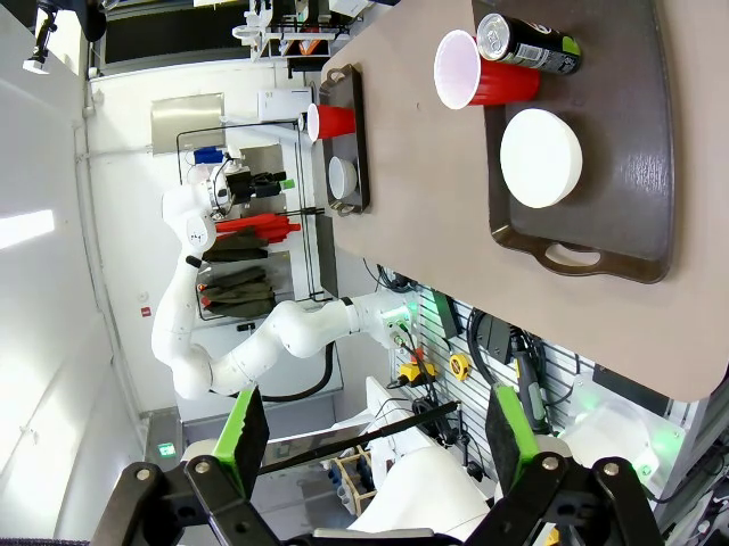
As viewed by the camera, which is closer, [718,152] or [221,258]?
[718,152]

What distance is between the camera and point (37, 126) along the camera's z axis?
93.56 inches

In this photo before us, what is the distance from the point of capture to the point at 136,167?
364.4 centimetres

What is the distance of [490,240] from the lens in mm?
617

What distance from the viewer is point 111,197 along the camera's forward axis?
3.636 metres

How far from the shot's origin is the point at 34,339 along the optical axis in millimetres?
2271

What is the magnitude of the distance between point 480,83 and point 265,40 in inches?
111.44

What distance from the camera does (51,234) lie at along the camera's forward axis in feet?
8.894

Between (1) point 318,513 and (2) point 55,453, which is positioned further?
(1) point 318,513

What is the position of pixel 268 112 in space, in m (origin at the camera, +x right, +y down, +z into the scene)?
(-1.021, -1.706, 3.819)

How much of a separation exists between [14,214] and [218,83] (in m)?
2.382

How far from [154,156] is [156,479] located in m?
4.376

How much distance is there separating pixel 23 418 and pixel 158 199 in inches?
101.18

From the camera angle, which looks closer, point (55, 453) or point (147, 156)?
point (55, 453)

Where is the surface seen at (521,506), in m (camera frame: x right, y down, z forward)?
(0.036, 0.053, 0.083)

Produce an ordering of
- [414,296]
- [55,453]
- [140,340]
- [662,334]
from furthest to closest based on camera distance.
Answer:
[140,340] > [55,453] > [414,296] > [662,334]

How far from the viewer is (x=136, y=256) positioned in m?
3.879

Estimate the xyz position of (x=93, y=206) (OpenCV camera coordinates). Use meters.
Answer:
(-2.880, -0.792, 3.597)

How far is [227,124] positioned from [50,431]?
127.00 inches

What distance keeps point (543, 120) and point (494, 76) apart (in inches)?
2.99

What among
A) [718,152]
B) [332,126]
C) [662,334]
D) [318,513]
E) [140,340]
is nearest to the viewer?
[718,152]

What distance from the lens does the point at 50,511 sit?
186.0 centimetres

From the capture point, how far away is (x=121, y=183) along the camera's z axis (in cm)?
363.5
